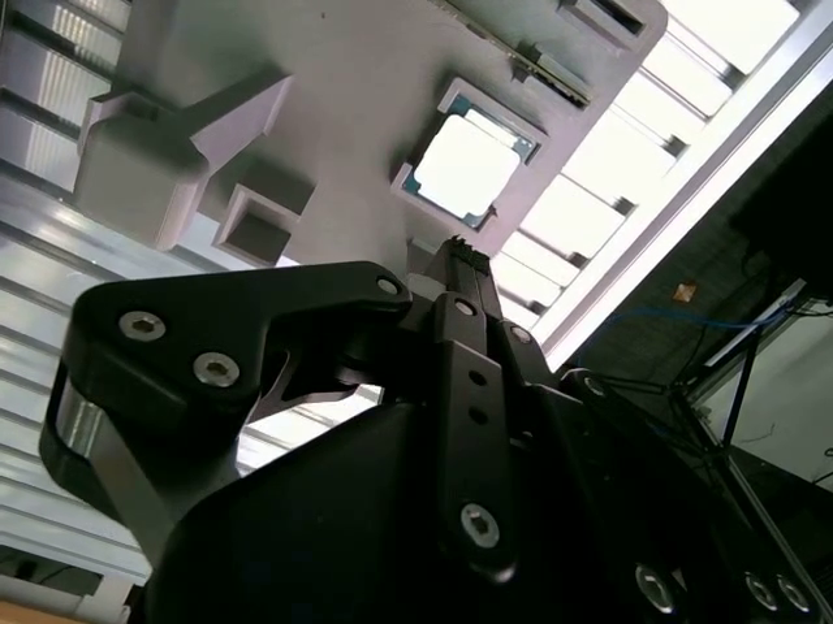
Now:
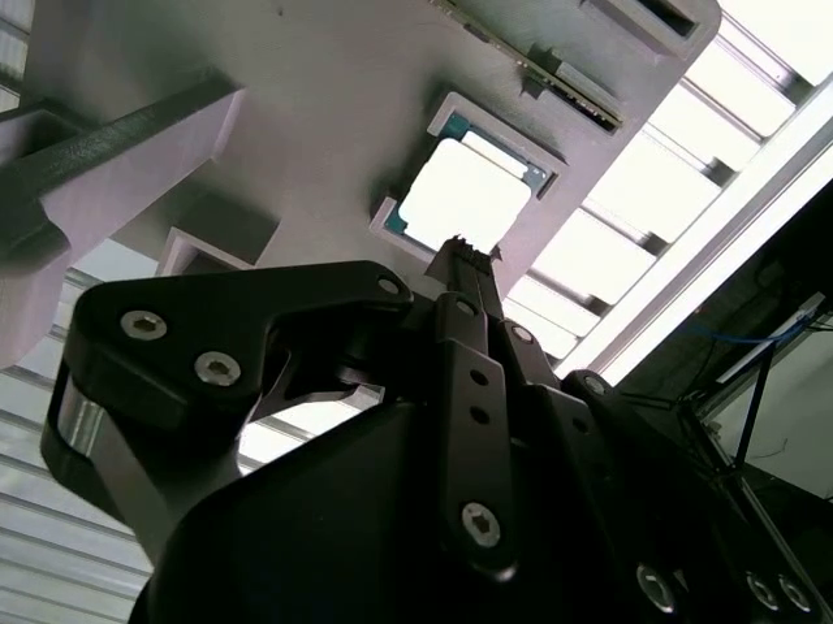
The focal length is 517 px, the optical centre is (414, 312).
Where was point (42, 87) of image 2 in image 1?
[130, 76]
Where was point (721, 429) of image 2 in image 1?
[711, 414]
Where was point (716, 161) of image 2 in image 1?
[673, 137]
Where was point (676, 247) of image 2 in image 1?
[641, 208]
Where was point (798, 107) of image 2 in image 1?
[734, 91]
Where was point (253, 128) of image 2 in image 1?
[297, 107]
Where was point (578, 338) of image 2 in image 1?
[562, 288]
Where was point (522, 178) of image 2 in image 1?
[512, 147]
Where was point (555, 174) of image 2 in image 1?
[539, 144]
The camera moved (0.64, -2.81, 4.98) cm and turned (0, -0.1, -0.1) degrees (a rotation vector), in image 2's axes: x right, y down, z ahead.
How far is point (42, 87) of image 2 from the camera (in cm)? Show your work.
Match in image 1: (130, 76)
Lens distortion: small
Without the rotation = (130, 76) rotated by (0, 0.1, 0.1) degrees = (132, 76)
Disparity in x = 132 - 42 = 90 px
Pixels from centre = 132 - 414 = -282 px
Depth = (focal length × move right - pixels from centre × move ahead) / disparity = (517 × 0.64 - (-282) × 4.98) / 90 = (330.88 - (-1404.36)) / 90 = 1735.24 / 90 = 19.3 cm
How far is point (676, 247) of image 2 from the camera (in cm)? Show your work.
Match in image 1: (641, 208)
Lens distortion: small
Without the rotation = (641, 208) rotated by (0, 0.1, 0.1) degrees = (642, 208)
Disparity in y = 208 - 247 = -39 px
Pixels from centre = 208 - 312 = -104 px
Depth = (focal length × move down - pixels from centre × move ahead) / disparity = (517 × (-2.81) - (-104) × 4.98) / (-39) = (-1452.77 - (-517.92)) / (-39) = -934.85 / (-39) = 24.0 cm
